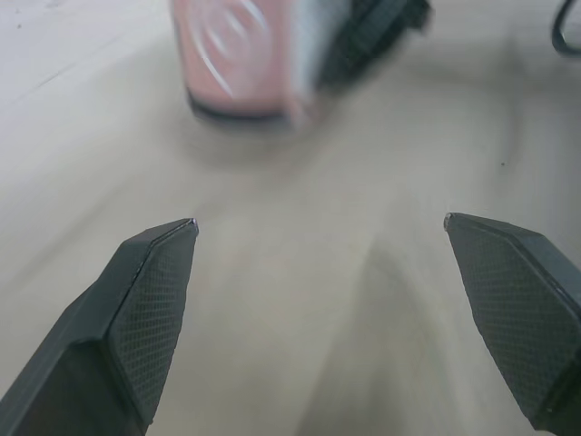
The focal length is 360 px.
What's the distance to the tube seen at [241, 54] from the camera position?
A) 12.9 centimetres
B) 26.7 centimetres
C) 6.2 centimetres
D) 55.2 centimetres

A

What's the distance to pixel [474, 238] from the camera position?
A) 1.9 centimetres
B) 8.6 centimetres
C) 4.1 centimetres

B

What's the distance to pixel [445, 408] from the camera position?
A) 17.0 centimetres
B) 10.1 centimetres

B

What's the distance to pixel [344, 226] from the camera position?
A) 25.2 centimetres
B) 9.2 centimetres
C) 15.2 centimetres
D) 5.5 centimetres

C

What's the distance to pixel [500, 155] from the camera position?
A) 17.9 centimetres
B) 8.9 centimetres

A

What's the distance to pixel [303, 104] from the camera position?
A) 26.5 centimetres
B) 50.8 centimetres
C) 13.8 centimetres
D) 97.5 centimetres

C

